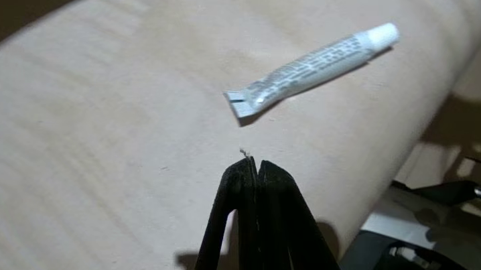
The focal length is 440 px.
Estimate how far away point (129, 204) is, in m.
0.181
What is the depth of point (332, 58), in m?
0.179
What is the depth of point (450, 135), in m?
0.972
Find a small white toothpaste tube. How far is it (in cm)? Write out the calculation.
Pixel: (350, 52)
Edges: (232, 106), (398, 31)
Span in the image = √((398 − 232)² + (106 − 31)²) = 182 px
Physical span ≈ 7.5 cm
Distance from the camera = focal length × physical span / span in the image = 440 × 7.5 / 182 = 18.1 cm
